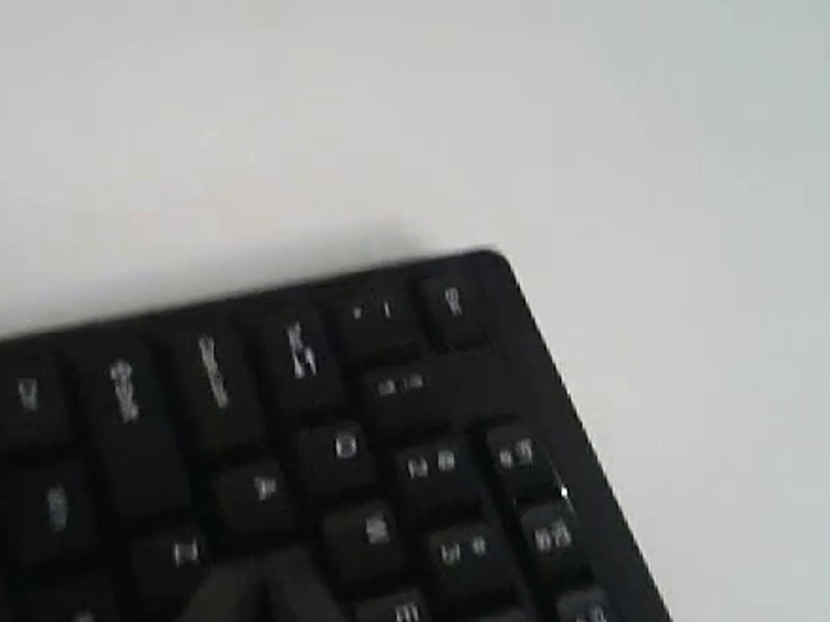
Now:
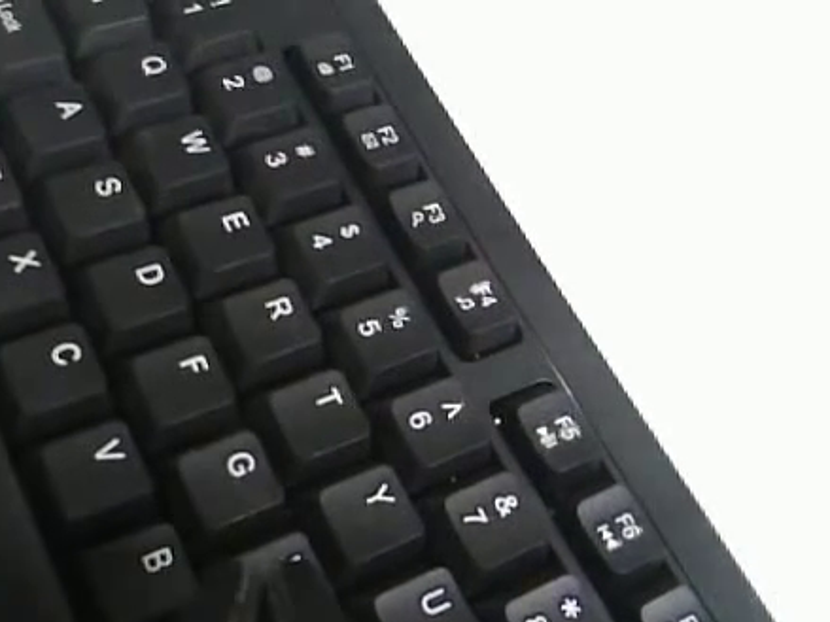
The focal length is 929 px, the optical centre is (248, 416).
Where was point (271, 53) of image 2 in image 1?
[454, 436]
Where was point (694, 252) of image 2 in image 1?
out of view
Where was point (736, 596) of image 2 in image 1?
out of view
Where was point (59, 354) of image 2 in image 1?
out of view
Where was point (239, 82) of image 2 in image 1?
[422, 470]
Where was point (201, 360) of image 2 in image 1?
out of view
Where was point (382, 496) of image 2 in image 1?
out of view
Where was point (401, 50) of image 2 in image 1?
[579, 438]
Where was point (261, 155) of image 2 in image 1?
[438, 554]
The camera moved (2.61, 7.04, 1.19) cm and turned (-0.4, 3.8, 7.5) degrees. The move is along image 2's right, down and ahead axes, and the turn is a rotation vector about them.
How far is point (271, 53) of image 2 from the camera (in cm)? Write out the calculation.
Match in image 1: (454, 436)
Lens distortion: small
Without the rotation = (454, 436) rotated by (0.4, -3.8, -7.5) degrees = (391, 407)
Parallax in y = 407 − 53 = 354 px
Pixels from centre = 407 − 416 = -9 px
Depth = (focal length × move down − pixels from centre × move ahead) ÷ parallax = (929 × 7.04 − (-9) × 1.19) ÷ 354 = (6540.16 − (-10.71)) ÷ 354 = 6550.87 ÷ 354 = 18.5 cm
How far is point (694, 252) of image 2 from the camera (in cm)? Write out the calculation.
Match in image 1: out of view, so can't triangulate
Depth ≈ 20.9 cm
